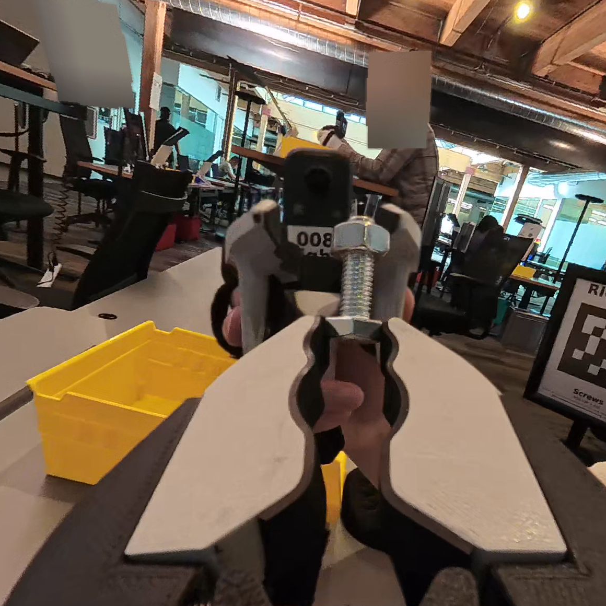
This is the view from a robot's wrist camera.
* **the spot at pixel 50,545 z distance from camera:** 2.6 inches
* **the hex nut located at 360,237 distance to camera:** 4.9 inches
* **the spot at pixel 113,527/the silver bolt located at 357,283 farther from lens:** The silver bolt located at 357,283
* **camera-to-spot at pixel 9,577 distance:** 12.5 inches
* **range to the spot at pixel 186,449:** 3.2 inches
